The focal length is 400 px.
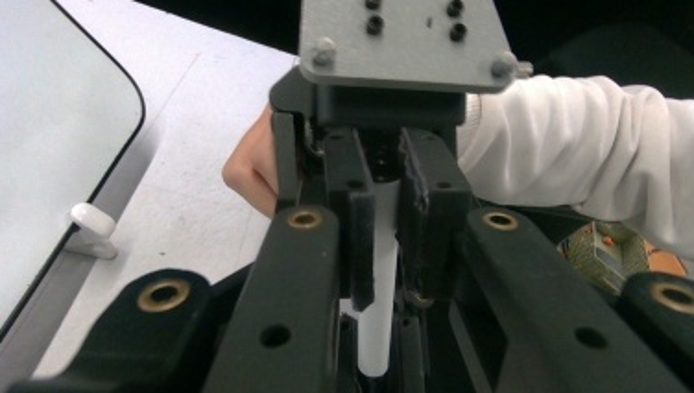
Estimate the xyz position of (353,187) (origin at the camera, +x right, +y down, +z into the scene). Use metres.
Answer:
(0.001, -0.002, 0.083)

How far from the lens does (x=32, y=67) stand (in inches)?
8.54

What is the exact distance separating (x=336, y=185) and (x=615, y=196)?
0.352 m

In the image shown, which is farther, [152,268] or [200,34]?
[200,34]

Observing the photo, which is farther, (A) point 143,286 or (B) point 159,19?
(B) point 159,19

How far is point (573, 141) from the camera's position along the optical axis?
11.78 inches

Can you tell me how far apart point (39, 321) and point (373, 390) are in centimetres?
17.1

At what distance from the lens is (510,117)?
27.9 centimetres

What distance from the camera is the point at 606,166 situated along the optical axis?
324 millimetres

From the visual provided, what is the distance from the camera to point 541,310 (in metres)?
0.055

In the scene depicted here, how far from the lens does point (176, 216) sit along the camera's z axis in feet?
0.886

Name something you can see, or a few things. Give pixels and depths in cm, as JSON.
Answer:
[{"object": "white sleeve", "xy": [610, 154], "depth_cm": 31.9}]

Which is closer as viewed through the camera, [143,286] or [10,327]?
[143,286]

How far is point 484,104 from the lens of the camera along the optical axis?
270 mm

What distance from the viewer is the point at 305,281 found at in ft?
0.203

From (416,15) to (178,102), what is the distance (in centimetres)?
29.7

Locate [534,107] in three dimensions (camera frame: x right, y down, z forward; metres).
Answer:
(0.133, -0.063, 0.282)

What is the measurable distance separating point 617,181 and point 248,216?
30.4cm
